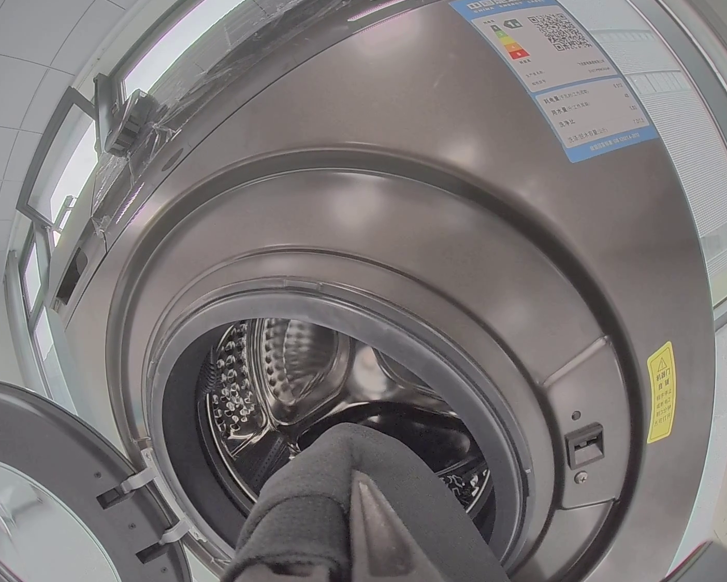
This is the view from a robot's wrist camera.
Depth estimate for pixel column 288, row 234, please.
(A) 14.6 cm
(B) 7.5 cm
(A)

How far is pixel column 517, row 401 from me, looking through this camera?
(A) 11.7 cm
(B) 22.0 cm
(A)

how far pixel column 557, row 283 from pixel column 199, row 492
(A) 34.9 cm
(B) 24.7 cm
(A)

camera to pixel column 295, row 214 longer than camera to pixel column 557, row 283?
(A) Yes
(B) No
(A)

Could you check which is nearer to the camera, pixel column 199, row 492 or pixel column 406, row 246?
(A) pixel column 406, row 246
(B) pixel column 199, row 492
(A)

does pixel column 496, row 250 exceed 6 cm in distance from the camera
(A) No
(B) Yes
(B)

